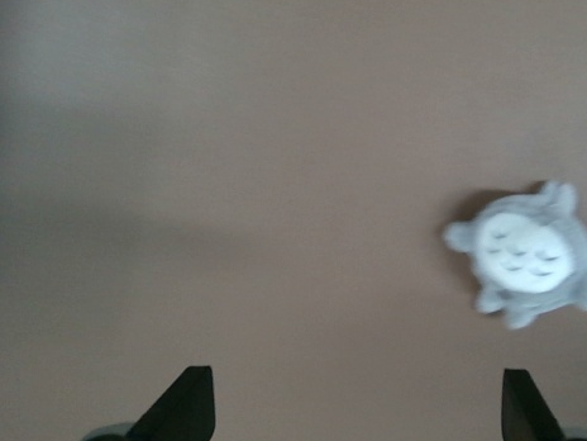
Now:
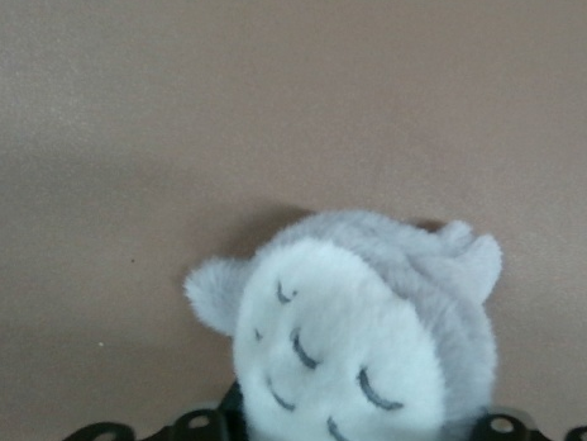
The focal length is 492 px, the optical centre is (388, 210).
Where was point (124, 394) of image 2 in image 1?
[435, 270]
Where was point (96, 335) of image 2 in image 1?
[423, 247]
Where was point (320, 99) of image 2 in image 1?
[505, 140]
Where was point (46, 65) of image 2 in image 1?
[398, 142]
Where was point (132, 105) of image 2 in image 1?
[430, 154]
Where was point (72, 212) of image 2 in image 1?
[412, 199]
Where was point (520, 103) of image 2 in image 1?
out of view
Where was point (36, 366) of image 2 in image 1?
[403, 259]
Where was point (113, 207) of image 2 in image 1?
[426, 196]
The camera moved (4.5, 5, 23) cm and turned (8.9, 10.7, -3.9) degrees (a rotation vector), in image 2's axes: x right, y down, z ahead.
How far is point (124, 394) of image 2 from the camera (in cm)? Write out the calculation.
Same point in image 1: (435, 270)
Lens distortion: small
With the camera's turn undone = (435, 270) rotated by (-8.9, -10.7, 3.9) degrees = (336, 350)
Parallax in x = 336 − 124 = 212 px
Pixels from centre = 336 − 388 = -52 px
Depth = (focal length × move right − pixels from centre × move ahead) ÷ parallax = (492 × 4.5 − (-52) × 23) ÷ 212 = (2214 − (-1196)) ÷ 212 = 3410 ÷ 212 = 16.1 cm
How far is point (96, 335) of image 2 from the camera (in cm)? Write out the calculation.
Same point in image 1: (423, 247)
Lens distortion: small
With the camera's turn undone = (423, 247) rotated by (-8.9, -10.7, 3.9) degrees = (325, 325)
Parallax in x = 325 − 96 = 229 px
Pixels from centre = 325 − 388 = -63 px
Depth = (focal length × move right − pixels from centre × move ahead) ÷ parallax = (492 × 4.5 − (-63) × 23) ÷ 229 = (2214 − (-1449)) ÷ 229 = 3663 ÷ 229 = 16.0 cm
